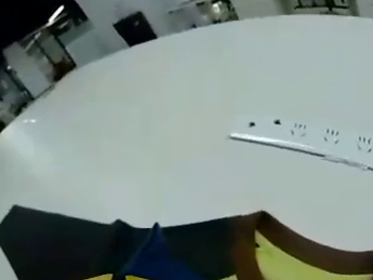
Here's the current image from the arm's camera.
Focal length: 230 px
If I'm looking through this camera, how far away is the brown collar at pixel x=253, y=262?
15.3 cm
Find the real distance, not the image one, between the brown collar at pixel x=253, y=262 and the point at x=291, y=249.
3.2 cm
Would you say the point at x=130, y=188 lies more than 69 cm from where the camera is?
Nope
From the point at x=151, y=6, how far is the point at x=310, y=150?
279.7 cm
